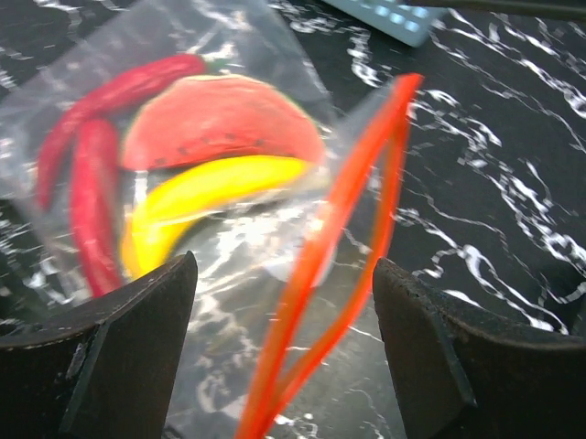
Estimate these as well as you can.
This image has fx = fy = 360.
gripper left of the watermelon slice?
no

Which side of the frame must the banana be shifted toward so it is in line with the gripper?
right

